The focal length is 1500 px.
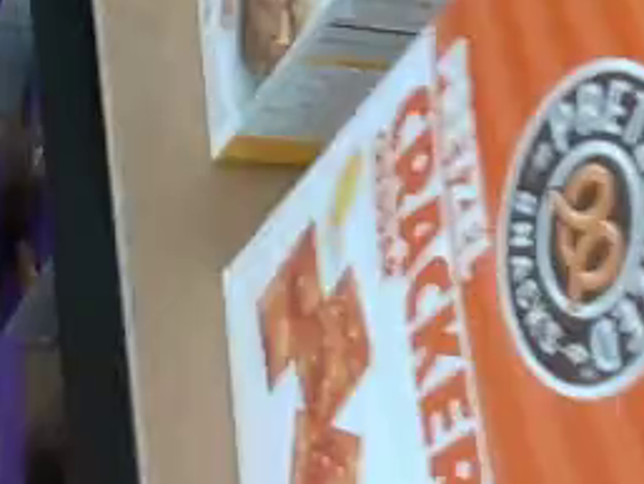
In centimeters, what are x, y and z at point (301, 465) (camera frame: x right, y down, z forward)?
(-0.5, 5.3, 35.4)

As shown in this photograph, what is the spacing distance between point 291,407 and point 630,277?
0.452 ft

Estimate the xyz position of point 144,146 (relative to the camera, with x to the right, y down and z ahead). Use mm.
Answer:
(-51, -27, 430)

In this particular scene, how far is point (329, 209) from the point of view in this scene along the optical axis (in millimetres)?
353

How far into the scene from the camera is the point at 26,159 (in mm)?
1023

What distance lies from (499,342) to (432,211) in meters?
0.04

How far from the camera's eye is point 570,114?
0.26 m

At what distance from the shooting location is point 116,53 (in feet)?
1.45

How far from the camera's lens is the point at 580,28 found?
0.26 metres

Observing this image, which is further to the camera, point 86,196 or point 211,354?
point 86,196

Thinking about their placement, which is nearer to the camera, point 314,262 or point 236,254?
point 314,262

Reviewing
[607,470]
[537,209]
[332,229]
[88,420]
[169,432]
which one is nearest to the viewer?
[607,470]

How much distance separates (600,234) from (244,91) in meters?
0.18

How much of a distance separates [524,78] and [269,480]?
0.14m

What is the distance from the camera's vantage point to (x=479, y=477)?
0.913 feet

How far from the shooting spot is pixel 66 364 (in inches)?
18.00

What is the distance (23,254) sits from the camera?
1.00 m

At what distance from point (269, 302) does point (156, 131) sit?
77 mm

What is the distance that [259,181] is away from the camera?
1.437 ft

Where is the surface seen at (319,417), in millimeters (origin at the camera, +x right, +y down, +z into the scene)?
(-1, 40, 346)

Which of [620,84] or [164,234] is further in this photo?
[164,234]

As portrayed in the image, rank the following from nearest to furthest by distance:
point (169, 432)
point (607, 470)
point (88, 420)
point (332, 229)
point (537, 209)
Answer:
point (607, 470)
point (537, 209)
point (332, 229)
point (169, 432)
point (88, 420)

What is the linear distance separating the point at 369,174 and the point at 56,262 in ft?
0.55
